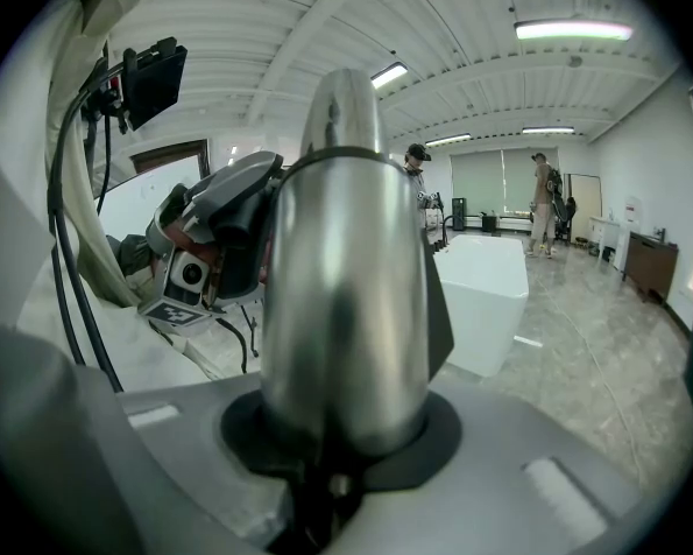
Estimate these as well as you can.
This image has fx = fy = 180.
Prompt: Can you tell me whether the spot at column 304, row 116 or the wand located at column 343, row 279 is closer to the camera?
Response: the wand located at column 343, row 279

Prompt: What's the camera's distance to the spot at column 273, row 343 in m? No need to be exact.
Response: 0.07 meters

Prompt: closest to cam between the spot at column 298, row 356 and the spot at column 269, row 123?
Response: the spot at column 298, row 356

